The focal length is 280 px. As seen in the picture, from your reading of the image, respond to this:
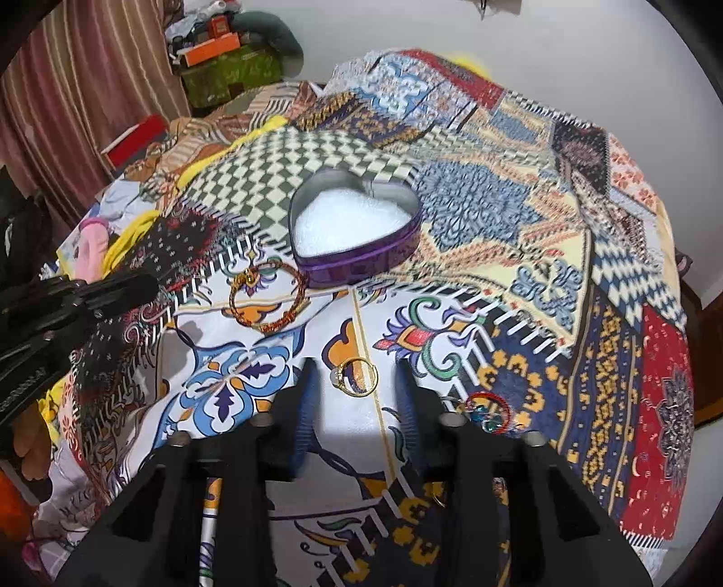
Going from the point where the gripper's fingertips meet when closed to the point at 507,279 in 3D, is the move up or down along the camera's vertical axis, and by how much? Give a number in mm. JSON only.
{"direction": "up", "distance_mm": 48}

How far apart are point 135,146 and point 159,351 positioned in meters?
1.096

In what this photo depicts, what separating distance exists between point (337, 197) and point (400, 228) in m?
0.070

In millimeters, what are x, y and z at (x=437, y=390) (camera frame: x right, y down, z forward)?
(40, 43, 121)

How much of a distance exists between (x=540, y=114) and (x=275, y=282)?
2.350 ft

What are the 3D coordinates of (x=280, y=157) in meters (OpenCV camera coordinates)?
(-0.078, -0.153, 0.269)

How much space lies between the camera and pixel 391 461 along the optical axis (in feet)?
0.341

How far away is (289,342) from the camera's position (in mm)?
145

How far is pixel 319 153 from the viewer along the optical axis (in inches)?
11.17

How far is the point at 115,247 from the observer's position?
420mm

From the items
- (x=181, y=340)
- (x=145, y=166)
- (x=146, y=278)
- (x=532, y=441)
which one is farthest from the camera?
(x=145, y=166)

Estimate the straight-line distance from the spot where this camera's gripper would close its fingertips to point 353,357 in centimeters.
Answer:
0.9

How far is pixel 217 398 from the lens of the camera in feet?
0.396

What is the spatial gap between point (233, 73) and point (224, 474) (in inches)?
64.17

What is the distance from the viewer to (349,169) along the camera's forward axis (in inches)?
10.41

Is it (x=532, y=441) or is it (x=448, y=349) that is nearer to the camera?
(x=532, y=441)

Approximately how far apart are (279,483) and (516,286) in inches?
6.43

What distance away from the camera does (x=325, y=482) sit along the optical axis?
0.320 ft

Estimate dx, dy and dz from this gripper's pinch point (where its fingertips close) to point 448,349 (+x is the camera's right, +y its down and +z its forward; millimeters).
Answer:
(46, -11, 2)

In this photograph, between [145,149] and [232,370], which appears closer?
[232,370]

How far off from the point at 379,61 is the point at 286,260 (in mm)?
491

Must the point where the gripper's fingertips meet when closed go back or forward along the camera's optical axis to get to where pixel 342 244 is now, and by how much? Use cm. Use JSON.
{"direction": "forward", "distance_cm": 5.5}

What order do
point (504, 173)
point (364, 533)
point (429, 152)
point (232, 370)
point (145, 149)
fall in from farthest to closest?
point (145, 149) → point (429, 152) → point (504, 173) → point (232, 370) → point (364, 533)

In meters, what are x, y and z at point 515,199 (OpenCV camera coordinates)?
(0.152, -0.092, 0.215)

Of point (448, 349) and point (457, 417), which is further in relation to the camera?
point (448, 349)

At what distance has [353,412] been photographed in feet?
0.385

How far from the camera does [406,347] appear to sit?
5.29 inches
